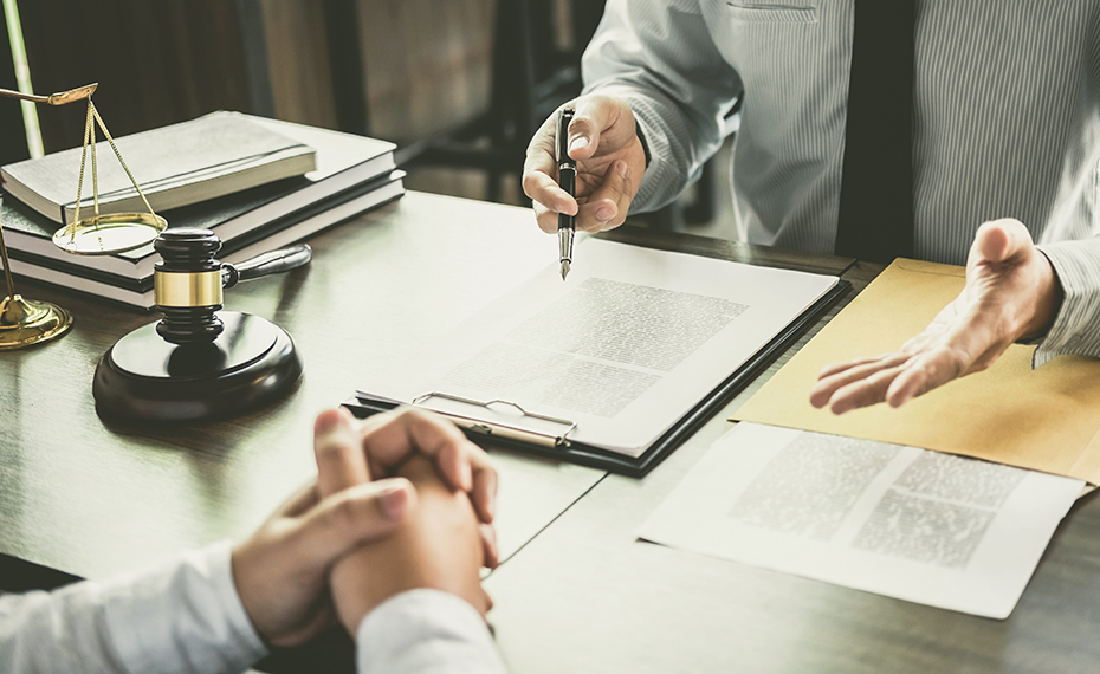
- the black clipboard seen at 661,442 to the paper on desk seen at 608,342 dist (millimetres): 116
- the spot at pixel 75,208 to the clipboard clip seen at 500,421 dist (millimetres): 370
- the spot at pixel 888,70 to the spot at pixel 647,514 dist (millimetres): 478
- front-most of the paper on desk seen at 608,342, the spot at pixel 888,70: paper on desk seen at 608,342
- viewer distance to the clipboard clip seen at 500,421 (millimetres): 870
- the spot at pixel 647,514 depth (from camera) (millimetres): 802
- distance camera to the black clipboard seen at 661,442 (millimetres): 853
